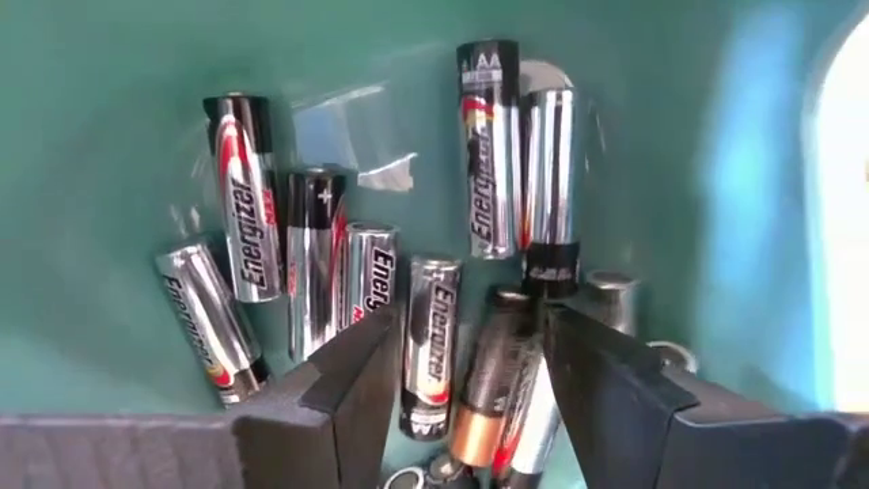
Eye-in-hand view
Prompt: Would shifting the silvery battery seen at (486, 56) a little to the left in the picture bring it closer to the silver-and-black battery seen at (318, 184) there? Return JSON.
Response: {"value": "yes"}

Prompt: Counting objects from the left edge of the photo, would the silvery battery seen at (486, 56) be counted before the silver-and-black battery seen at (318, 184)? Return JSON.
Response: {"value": "no"}

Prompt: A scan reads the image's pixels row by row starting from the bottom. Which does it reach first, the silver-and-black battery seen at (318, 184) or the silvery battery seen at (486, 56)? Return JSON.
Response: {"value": "the silver-and-black battery"}

